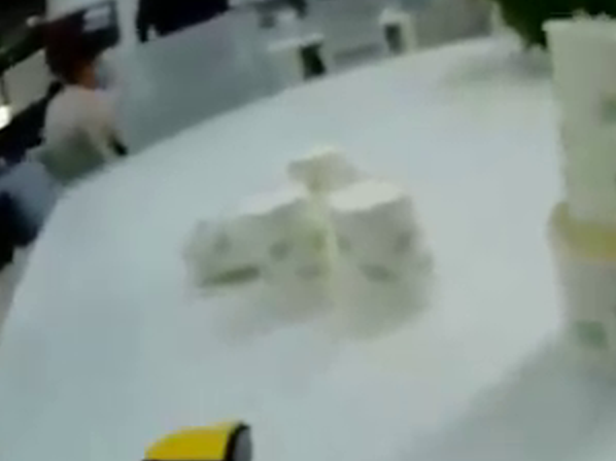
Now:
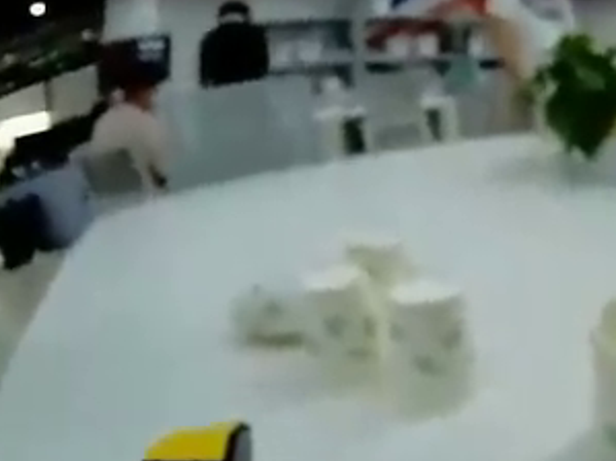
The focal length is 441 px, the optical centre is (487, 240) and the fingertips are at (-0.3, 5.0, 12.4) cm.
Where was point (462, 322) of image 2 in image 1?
[410, 224]
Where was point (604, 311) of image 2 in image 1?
[563, 200]
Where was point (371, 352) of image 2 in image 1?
[322, 270]
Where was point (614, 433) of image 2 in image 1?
[586, 330]
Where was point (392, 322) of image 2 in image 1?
[338, 233]
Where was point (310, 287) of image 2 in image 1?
[254, 212]
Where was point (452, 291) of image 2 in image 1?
[397, 193]
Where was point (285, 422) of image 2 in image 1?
[246, 359]
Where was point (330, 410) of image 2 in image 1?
[287, 338]
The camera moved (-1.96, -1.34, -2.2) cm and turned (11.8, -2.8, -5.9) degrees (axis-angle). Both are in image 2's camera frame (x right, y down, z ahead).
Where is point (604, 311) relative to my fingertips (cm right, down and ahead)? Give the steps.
Match in image 1: (563, 200)
Lens distortion: too large to triangulate
Depth by eye ≈ 23.6 cm
Right of the camera ≈ 6.5 cm
Down from the camera ≈ 3.9 cm
From the fingertips = (right, down, depth) - fingertips = (6.5, 3.9, 23.6) - (-0.3, 5.0, 12.4) = (6.8, -1.1, 11.2) cm
Between the fingers? no
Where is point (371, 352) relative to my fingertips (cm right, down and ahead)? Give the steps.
Match in image 1: (322, 270)
Lens distortion: too large to triangulate
Depth by eye ≈ 31.3 cm
Right of the camera ≈ -8.6 cm
Down from the camera ≈ 8.4 cm
From the fingertips = (right, down, depth) - fingertips = (-8.6, 8.4, 31.3) - (-0.3, 5.0, 12.4) = (-8.3, 3.4, 18.9) cm
Between the fingers? no
